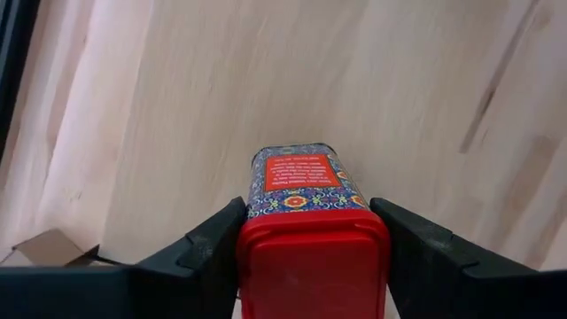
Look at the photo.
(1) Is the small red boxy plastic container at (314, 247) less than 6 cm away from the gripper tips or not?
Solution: Yep.
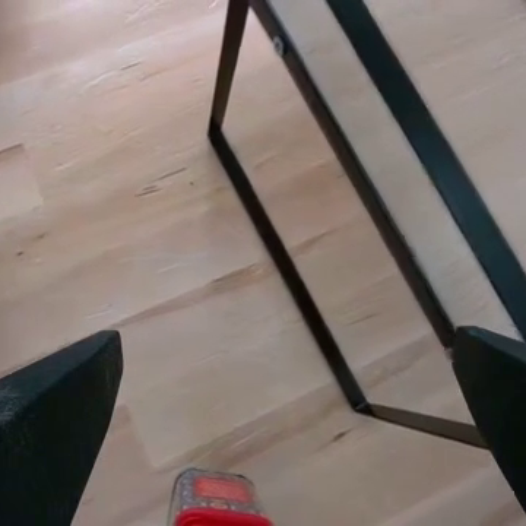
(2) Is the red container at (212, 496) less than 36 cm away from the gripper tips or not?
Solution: Yep.
